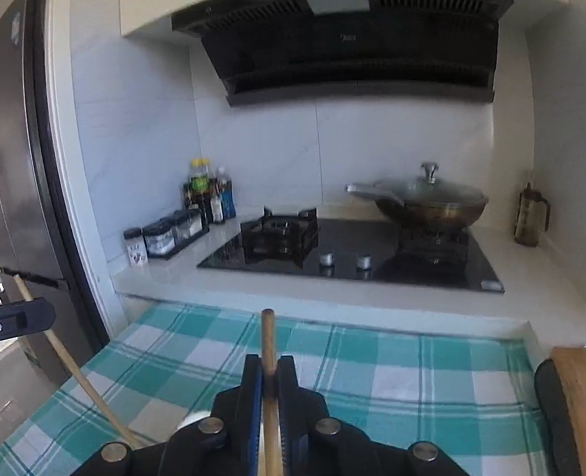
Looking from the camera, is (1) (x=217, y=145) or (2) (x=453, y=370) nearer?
(2) (x=453, y=370)

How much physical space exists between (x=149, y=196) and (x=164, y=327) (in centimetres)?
48.1

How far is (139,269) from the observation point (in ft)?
2.662

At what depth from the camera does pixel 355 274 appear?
0.690m

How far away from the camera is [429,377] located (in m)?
0.447

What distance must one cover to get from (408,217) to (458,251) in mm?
164

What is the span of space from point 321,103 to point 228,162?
0.424 metres

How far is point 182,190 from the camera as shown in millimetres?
1092

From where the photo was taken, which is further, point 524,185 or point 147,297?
point 524,185

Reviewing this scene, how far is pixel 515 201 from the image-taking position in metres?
0.897

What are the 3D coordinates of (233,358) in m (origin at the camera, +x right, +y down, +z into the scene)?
(-0.106, 0.217, 0.530)

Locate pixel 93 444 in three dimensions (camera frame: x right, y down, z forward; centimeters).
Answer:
(-30.2, 30.6, 32.7)

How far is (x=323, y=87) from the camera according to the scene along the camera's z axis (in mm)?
904

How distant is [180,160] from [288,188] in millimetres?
410

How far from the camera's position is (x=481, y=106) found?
844 millimetres

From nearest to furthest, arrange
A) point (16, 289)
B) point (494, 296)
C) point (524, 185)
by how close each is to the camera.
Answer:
1. point (494, 296)
2. point (524, 185)
3. point (16, 289)

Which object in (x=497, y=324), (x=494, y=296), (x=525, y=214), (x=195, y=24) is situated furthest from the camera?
(x=525, y=214)

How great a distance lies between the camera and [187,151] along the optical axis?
3.645 ft

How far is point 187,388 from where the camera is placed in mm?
460

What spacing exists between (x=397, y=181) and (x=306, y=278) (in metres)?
0.349

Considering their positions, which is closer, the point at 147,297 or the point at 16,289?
the point at 147,297

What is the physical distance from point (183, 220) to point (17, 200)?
24.41 inches

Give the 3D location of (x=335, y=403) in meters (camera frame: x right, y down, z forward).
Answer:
(0.068, 0.243, 0.420)
